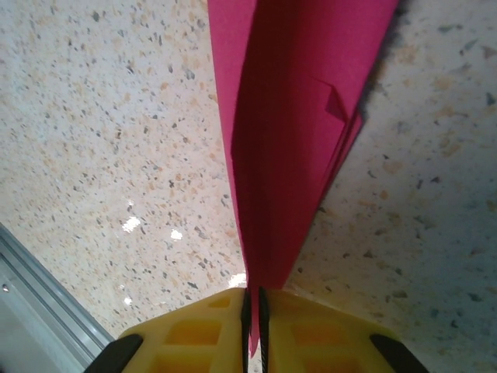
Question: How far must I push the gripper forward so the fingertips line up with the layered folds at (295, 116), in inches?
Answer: 0.5 inches

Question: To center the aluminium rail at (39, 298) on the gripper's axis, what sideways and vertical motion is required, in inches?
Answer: 7.8 inches left / 5.6 inches down

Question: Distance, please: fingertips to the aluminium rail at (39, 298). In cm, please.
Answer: 27.8 centimeters

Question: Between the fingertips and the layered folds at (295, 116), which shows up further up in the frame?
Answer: the layered folds at (295, 116)

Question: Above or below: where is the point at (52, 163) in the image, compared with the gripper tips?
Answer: above

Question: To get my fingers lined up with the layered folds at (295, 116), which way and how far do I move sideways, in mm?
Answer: 11 millimeters right

